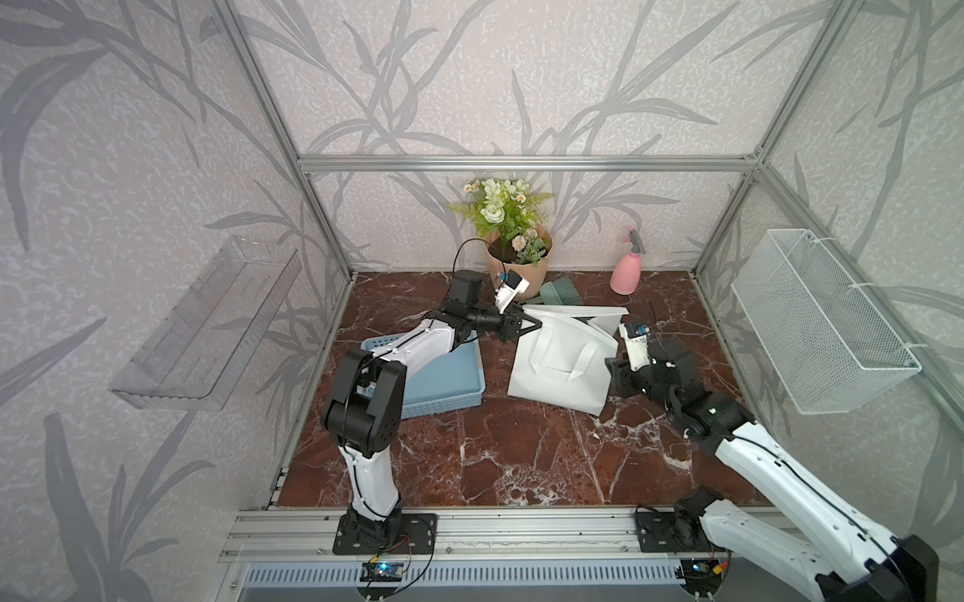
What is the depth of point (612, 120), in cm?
90.6
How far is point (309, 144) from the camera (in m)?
0.939
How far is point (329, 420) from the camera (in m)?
0.512
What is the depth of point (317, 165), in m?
0.956
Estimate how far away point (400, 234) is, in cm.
116.9
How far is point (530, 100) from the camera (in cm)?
86.8
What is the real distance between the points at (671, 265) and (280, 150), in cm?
121.3
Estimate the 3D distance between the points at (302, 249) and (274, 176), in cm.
20.3
